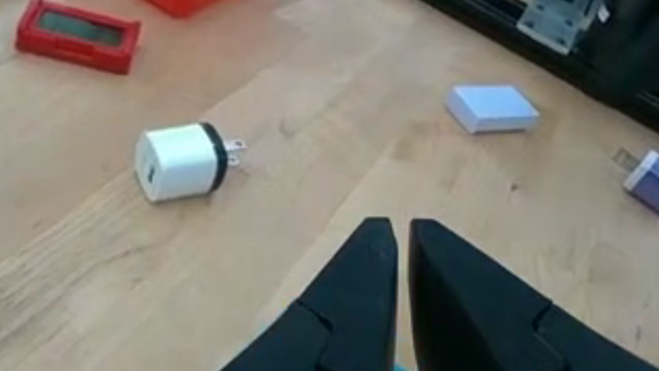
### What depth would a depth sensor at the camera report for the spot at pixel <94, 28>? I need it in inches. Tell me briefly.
15.1 inches from the camera.

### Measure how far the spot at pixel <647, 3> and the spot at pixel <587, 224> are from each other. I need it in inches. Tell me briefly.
About 6.6 inches, straight-line.

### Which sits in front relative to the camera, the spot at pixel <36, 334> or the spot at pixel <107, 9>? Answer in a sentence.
The spot at pixel <36, 334> is the nearer one.

